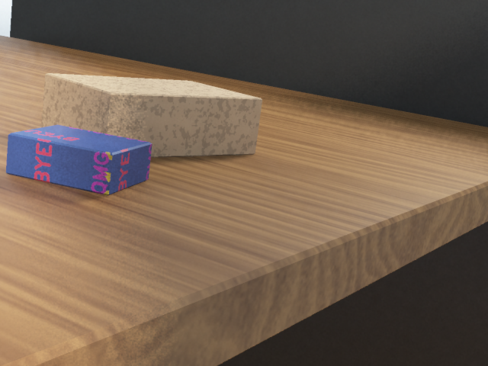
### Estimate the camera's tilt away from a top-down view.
78 degrees.

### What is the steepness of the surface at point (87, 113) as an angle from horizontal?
90 degrees.

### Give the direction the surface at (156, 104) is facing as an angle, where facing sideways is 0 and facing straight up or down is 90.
0 degrees.

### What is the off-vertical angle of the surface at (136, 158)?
0 degrees.

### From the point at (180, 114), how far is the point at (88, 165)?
10.5 centimetres.

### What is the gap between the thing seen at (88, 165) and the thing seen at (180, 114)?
2.5 centimetres.

